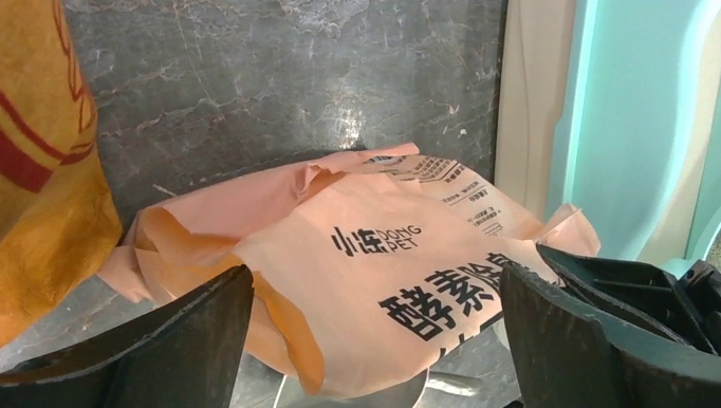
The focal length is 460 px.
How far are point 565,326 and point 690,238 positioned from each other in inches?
23.46

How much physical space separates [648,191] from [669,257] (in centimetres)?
31.9

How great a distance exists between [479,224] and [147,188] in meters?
0.194

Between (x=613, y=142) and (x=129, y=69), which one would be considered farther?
(x=613, y=142)

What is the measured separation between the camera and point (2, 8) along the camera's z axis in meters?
0.064

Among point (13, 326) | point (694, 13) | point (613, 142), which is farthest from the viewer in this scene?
point (613, 142)

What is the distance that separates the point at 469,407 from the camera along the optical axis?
1.700 ft

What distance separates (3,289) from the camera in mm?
194

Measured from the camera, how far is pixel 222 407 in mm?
119

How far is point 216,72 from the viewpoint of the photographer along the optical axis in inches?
10.59

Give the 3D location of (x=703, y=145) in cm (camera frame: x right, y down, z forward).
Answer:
(41.8, -7.2, 53.3)

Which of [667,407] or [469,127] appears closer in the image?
[667,407]

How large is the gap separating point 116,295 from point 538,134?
32.3cm

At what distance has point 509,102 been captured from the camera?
401mm

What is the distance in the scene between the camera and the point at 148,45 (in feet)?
0.807

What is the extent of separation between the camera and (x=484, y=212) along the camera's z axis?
28.7 cm

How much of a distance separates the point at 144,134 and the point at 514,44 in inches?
11.73

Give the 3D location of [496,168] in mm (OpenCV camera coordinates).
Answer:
(131, -34, 433)

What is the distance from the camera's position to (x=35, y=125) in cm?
7.8

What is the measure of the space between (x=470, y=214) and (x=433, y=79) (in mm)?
140

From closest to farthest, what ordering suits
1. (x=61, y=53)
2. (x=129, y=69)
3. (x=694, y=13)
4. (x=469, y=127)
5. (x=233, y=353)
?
(x=61, y=53) → (x=233, y=353) → (x=129, y=69) → (x=694, y=13) → (x=469, y=127)

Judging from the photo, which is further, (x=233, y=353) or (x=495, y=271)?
(x=495, y=271)

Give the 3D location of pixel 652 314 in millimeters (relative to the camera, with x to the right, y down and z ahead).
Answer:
(170, 64, 254)
